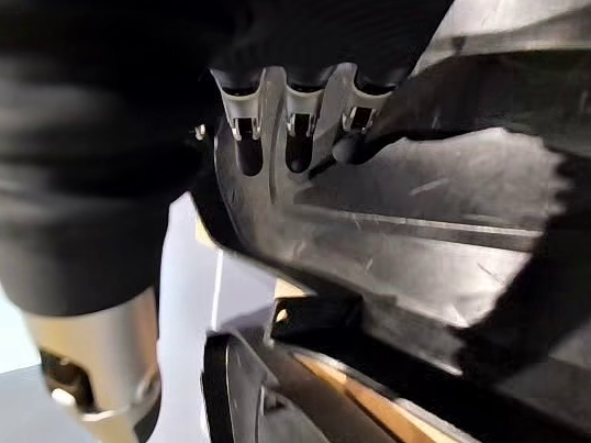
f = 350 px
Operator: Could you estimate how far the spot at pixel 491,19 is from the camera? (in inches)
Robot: 5.1
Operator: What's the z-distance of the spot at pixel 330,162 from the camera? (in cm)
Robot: 19.2
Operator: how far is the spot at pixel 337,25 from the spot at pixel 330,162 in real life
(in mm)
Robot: 121
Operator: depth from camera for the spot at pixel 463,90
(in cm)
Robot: 13.8
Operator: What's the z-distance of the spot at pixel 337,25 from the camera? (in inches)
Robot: 2.8
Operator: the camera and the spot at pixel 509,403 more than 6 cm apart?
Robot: yes
